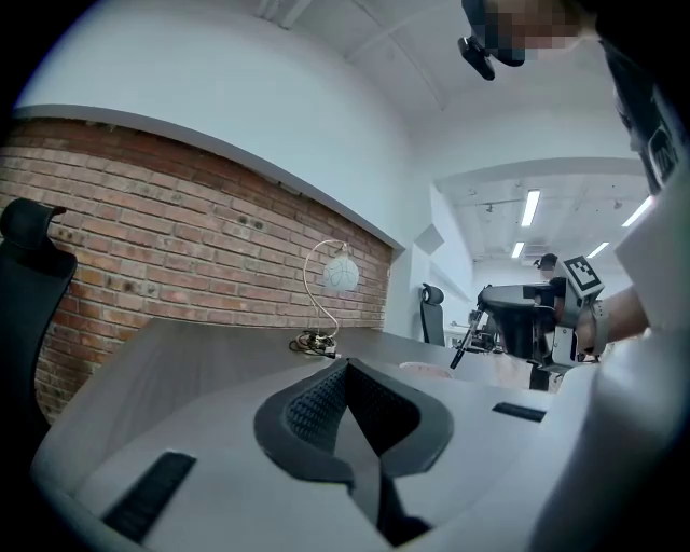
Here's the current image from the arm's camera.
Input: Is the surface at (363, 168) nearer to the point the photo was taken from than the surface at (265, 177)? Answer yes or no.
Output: no
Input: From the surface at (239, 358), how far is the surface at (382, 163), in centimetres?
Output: 141.4cm
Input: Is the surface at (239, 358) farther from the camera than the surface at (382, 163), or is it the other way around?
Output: the surface at (382, 163)
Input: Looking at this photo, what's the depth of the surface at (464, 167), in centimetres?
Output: 111.5cm
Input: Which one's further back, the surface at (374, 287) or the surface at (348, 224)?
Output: the surface at (374, 287)
